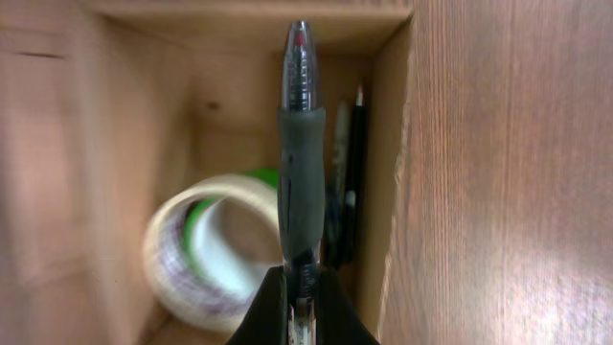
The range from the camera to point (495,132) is 224 millimeters.
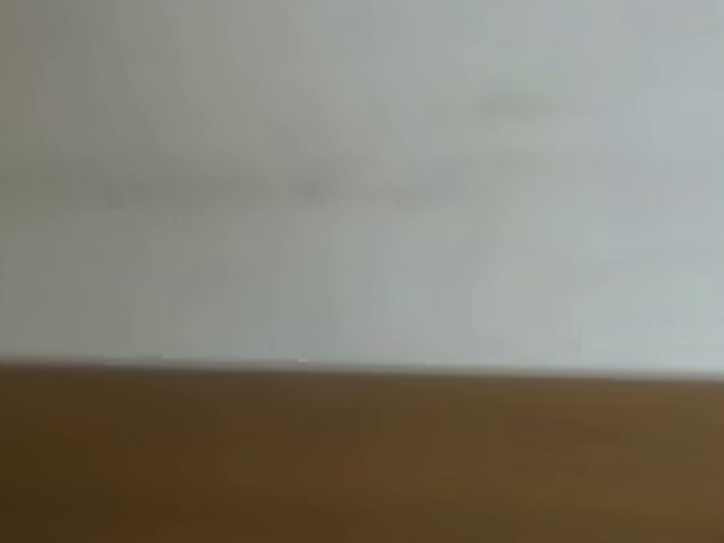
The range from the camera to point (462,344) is 667 millimeters.
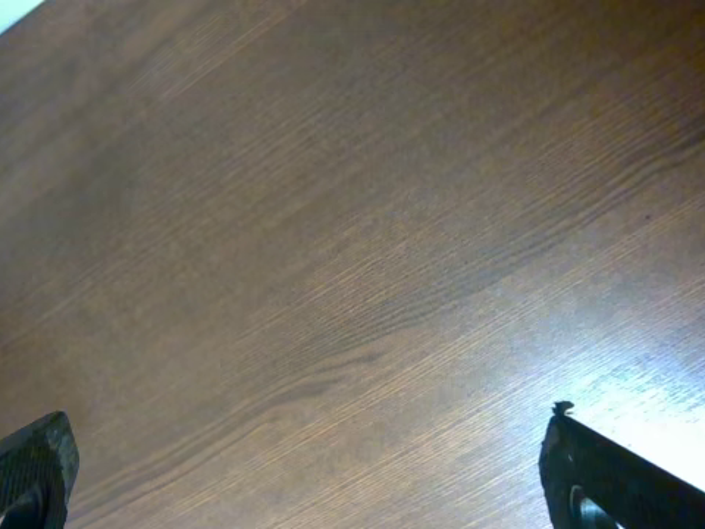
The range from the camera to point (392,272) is 380 millimeters.
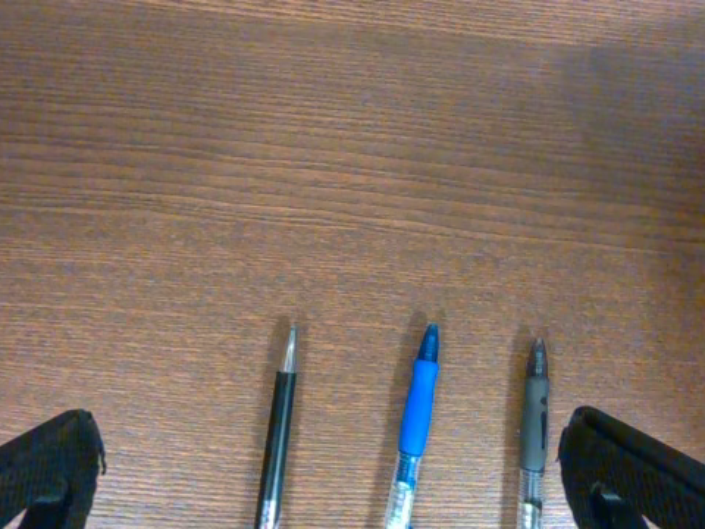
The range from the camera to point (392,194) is 231 millimeters.
